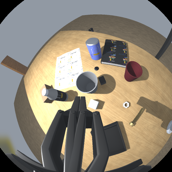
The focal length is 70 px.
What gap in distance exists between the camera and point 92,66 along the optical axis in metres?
0.359

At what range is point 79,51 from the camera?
427 millimetres

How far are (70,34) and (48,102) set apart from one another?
27.60 inches

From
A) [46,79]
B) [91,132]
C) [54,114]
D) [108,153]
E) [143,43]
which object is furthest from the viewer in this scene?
[143,43]

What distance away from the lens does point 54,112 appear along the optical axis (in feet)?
1.163

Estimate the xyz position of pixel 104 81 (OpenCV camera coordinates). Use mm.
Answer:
(81, -18, 285)

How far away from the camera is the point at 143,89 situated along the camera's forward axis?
241 mm

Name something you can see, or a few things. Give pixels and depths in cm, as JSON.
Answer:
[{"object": "cube", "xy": [93, 104], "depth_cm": 26.8}, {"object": "coin", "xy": [96, 68], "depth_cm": 34.5}, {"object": "bottle", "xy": [55, 94], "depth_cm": 25.6}, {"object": "nut", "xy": [127, 106], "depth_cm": 24.3}, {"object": "tray", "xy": [114, 139], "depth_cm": 21.9}, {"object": "cup", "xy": [87, 82], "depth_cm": 32.2}]

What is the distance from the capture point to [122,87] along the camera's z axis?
0.282 metres

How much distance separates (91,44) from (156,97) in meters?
0.429

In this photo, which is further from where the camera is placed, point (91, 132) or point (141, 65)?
point (141, 65)

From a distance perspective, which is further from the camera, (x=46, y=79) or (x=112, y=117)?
(x=46, y=79)

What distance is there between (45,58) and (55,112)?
0.550 m

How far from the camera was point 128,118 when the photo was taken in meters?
0.233

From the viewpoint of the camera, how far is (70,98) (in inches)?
13.67

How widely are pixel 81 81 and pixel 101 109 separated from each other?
0.512ft

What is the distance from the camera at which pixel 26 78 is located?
625 millimetres

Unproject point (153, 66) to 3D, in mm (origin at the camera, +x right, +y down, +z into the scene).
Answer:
(419, -119, 239)
